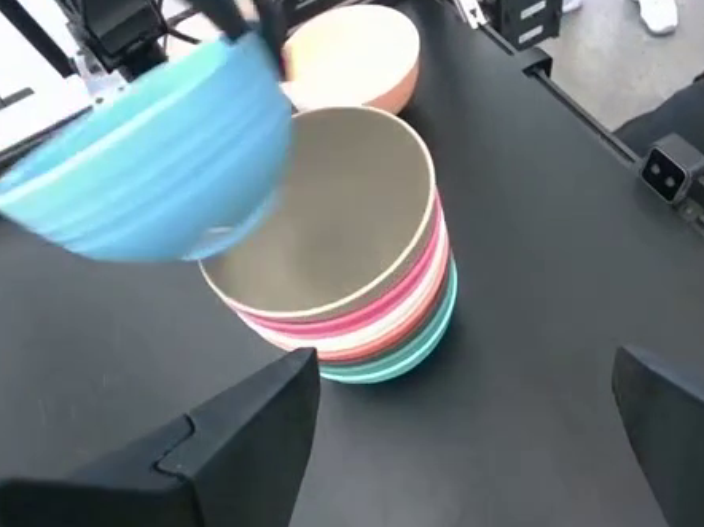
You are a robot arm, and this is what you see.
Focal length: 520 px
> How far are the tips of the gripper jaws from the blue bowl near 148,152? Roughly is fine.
Close to 16 cm.
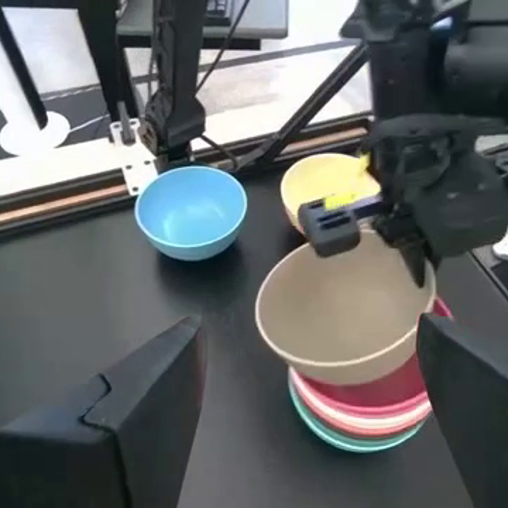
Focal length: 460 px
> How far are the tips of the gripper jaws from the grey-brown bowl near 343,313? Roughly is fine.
Close to 33 cm.
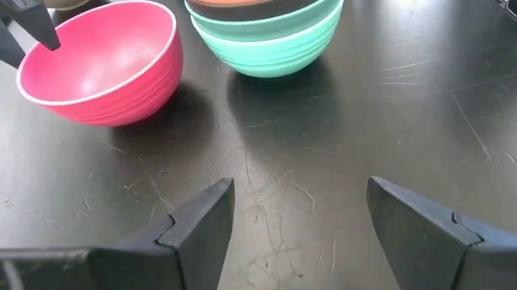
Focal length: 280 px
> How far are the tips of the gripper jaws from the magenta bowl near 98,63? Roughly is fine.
Close to 29 cm.
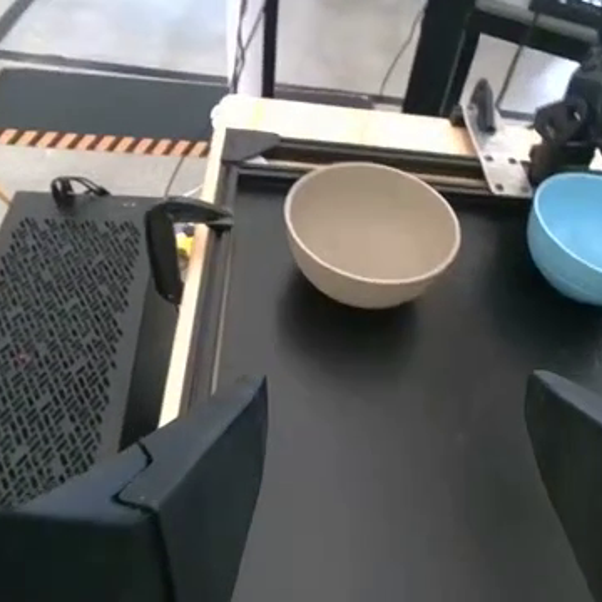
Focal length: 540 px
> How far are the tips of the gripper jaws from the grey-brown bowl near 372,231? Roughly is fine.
Close to 41 cm.
